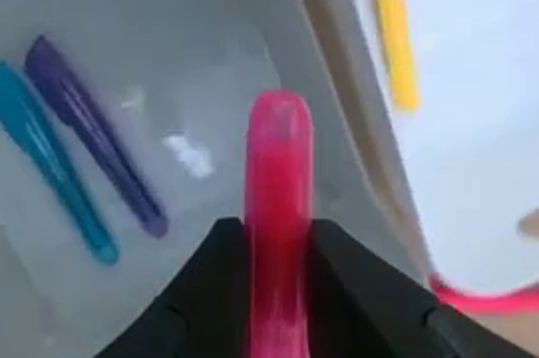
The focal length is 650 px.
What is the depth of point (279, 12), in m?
0.228
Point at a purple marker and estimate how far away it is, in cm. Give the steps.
Location: (96, 136)
Edge pixels: (32, 46), (164, 235)
Apparent size = sqrt((164 - 32)^2 + (235 - 46)^2) = 231 px
Real size: about 9.0 cm
Depth = focal length * real size / apparent size = 650 * 9.0 / 231 = 25.3 cm
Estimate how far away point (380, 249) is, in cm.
22.3
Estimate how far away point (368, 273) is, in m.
0.083
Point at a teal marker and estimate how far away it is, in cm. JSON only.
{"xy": [52, 162], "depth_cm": 24.3}
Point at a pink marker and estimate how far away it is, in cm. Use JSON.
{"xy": [275, 257], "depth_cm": 9.9}
